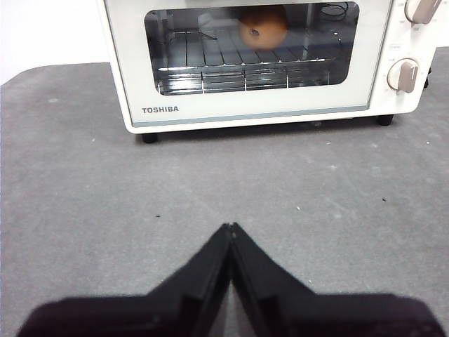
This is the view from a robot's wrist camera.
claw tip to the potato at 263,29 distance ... 28.5 centimeters
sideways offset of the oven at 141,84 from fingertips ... 9.8 centimeters to the left
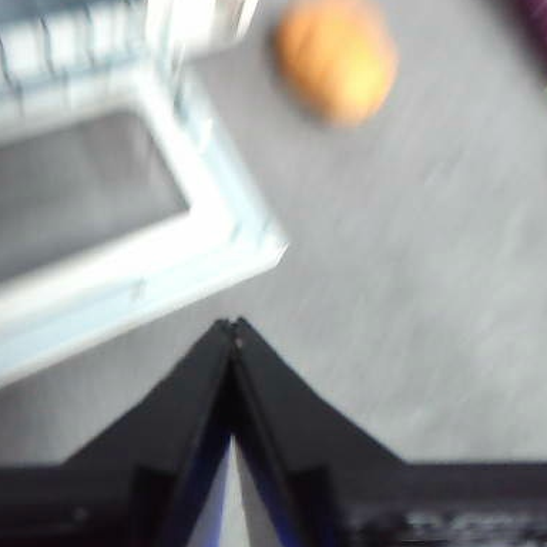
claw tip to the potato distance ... 33.1 centimeters
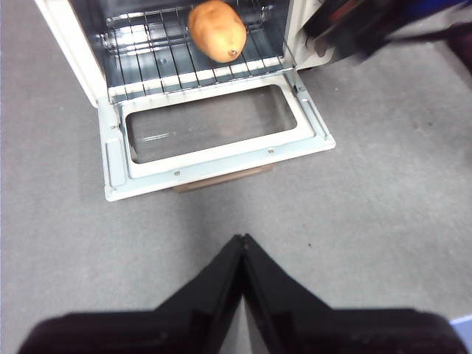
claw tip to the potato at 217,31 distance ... 35.4 centimeters
